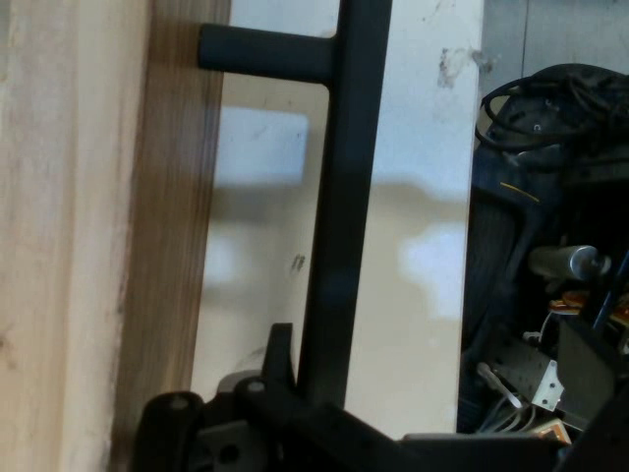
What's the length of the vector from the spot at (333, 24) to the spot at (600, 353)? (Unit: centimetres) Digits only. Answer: 16.0
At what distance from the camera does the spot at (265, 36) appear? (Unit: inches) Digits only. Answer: 6.3
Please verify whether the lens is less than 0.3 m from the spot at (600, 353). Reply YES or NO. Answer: YES
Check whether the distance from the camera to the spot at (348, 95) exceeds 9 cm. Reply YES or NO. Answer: YES
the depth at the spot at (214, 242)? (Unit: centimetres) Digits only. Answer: 24.4
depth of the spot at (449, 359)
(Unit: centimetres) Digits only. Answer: 24.6
